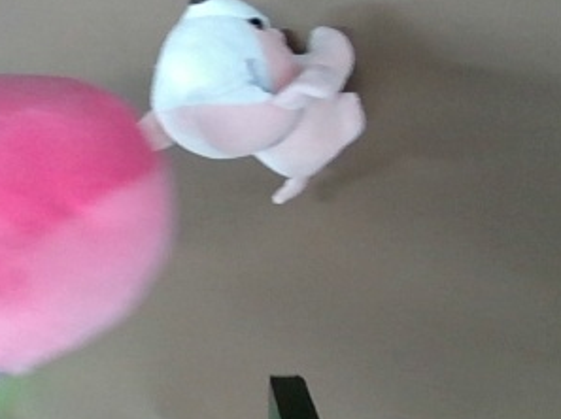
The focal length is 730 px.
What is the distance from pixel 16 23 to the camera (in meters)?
0.75

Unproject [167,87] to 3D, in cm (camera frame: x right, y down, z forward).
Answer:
(-7.6, -8.2, 48.2)

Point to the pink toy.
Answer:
[2,221]

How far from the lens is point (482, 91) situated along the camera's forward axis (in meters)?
0.56

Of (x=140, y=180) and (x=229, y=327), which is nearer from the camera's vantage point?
(x=140, y=180)

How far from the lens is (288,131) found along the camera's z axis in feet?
1.69

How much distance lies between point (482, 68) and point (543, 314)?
0.19 meters

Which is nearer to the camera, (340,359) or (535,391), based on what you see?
(535,391)

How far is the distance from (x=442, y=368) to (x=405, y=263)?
0.312 ft

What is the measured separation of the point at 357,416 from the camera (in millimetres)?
702

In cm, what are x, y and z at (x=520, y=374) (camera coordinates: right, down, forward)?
(18.5, 12.8, 61.7)

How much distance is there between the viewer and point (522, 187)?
56.8 centimetres

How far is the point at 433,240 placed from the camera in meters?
0.61

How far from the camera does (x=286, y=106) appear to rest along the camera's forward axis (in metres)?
0.48

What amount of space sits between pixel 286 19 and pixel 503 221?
234mm

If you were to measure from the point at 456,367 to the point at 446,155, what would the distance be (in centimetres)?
18.0

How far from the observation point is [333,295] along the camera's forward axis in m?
0.67

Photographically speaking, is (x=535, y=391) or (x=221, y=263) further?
(x=221, y=263)
